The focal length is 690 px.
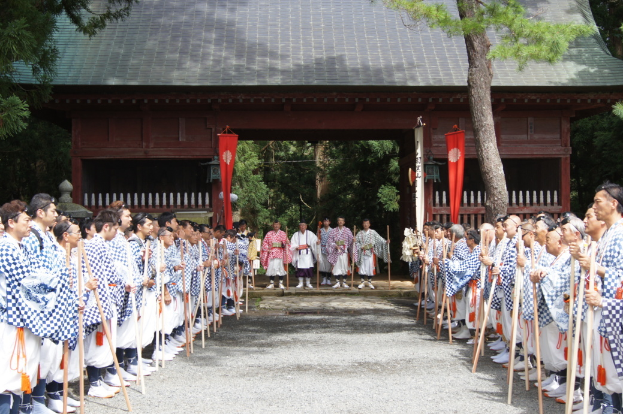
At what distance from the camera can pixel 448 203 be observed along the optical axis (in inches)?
577

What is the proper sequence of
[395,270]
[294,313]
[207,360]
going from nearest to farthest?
[207,360]
[294,313]
[395,270]

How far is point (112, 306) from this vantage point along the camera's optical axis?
20.4 ft

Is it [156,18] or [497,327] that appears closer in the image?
[497,327]

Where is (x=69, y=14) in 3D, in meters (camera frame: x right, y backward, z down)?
(-4.36, -12.53, -3.48)

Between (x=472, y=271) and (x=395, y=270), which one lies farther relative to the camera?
(x=395, y=270)

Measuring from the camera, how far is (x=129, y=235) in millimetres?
7236

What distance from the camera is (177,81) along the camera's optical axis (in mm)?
13549

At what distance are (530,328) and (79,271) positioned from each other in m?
4.12

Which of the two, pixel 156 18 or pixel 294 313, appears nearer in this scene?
pixel 294 313

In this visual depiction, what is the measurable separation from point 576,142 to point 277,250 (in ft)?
26.2

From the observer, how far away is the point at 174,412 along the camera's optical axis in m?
5.55

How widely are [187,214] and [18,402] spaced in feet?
28.7

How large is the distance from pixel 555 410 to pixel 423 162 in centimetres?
807

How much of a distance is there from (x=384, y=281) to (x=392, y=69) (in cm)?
527

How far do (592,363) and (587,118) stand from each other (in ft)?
43.4

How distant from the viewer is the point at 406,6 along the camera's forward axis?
31.0ft

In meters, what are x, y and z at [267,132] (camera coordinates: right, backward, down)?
(-0.95, -15.06, -1.63)

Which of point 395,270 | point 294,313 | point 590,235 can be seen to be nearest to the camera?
point 590,235

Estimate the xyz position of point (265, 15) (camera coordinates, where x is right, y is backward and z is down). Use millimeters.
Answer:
(-1100, -16778, -4611)

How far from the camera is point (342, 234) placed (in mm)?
16075

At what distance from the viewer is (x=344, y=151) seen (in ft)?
74.1

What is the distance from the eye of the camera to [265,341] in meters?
9.11
